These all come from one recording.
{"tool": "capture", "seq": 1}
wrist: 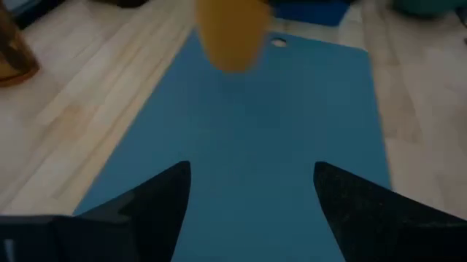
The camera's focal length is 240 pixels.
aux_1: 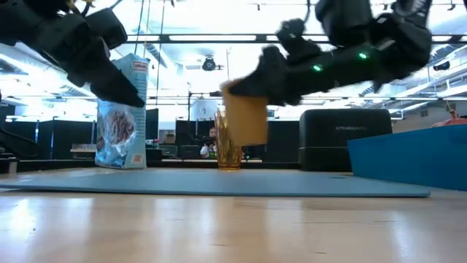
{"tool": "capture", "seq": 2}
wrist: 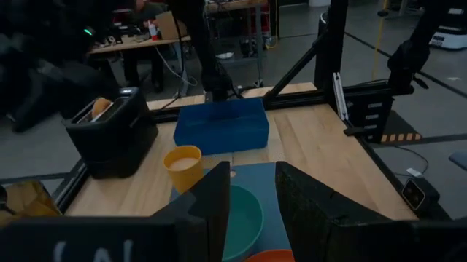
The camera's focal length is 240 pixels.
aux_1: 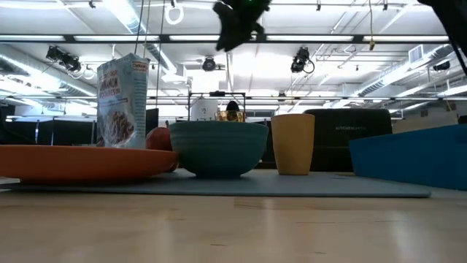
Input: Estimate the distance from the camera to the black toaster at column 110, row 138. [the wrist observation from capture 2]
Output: 551 mm
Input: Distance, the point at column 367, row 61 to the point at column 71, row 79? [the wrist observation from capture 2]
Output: 3868 mm
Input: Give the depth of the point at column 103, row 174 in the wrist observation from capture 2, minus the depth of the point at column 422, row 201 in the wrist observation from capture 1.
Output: 373 mm
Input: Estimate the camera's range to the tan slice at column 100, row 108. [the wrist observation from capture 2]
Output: 610 mm
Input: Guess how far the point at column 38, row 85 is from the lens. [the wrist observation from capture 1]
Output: 287 mm
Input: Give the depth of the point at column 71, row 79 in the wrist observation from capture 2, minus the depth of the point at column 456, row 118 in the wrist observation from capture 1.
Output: -73 mm
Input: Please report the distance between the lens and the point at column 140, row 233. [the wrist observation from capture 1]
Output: 60 mm
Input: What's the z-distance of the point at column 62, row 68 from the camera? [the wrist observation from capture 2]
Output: 239 mm
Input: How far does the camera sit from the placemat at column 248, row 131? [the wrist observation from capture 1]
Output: 266 mm
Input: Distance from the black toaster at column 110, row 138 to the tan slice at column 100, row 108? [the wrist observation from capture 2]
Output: 113 mm
